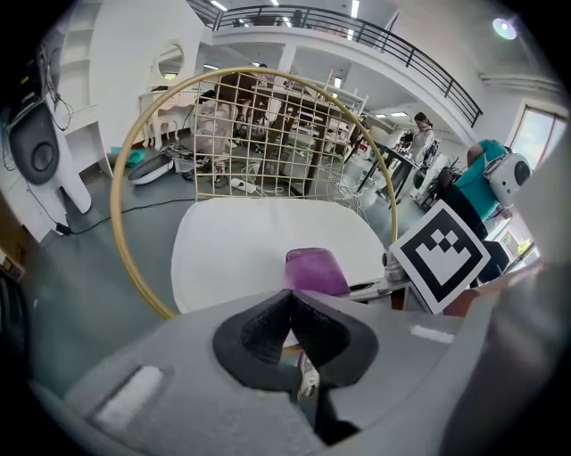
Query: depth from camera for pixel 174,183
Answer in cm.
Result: 88.5cm
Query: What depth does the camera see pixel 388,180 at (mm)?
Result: 298mm
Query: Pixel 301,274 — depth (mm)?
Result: 168mm
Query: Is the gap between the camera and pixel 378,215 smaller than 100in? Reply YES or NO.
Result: YES
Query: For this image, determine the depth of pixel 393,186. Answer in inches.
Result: 67.9in
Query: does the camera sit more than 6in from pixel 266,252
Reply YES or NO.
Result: YES
